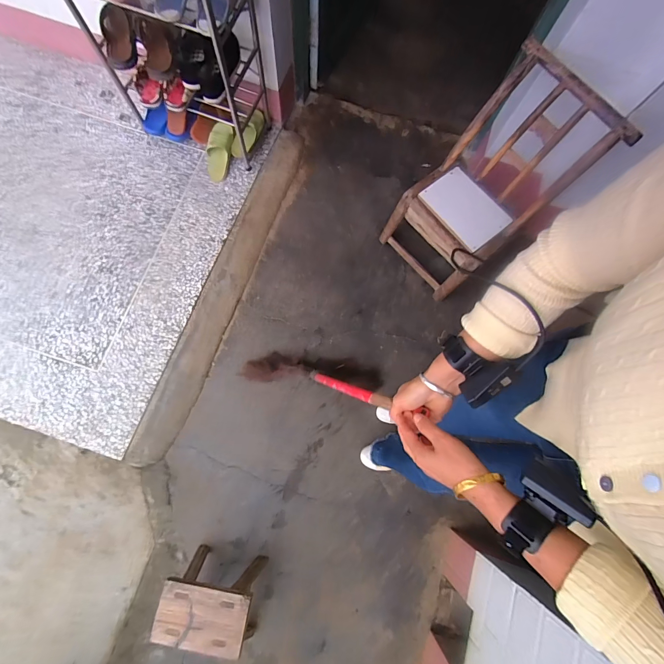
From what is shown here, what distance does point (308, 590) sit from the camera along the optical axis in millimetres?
1115

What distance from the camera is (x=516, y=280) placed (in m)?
0.394

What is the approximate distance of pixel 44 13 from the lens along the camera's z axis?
140.8 cm

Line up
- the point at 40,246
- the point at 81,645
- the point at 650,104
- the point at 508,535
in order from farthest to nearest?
the point at 40,246, the point at 81,645, the point at 650,104, the point at 508,535

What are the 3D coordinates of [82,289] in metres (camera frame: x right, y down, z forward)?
(-0.960, -0.164, 1.297)

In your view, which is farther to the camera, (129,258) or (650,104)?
(129,258)

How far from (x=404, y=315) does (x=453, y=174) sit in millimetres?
530

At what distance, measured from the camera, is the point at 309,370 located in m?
1.146

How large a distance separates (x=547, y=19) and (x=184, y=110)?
1191 millimetres

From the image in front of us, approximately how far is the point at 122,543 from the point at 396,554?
933 mm

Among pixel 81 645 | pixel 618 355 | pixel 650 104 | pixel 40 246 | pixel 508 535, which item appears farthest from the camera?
pixel 40 246

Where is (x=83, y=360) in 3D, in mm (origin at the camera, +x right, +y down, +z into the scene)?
(-920, 107, 1253)

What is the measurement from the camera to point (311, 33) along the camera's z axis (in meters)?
1.342

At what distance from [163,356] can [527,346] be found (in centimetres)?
120.3

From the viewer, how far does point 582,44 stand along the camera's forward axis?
890mm

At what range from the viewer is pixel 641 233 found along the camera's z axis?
9.22 inches

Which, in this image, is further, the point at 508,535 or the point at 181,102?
the point at 181,102

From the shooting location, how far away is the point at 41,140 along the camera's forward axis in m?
1.432

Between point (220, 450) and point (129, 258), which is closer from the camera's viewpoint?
point (220, 450)

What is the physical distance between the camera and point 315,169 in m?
1.504

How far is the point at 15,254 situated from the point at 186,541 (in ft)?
4.138

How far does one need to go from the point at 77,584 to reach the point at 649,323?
5.277 ft

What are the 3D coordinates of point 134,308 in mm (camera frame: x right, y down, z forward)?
(-761, -90, 1304)
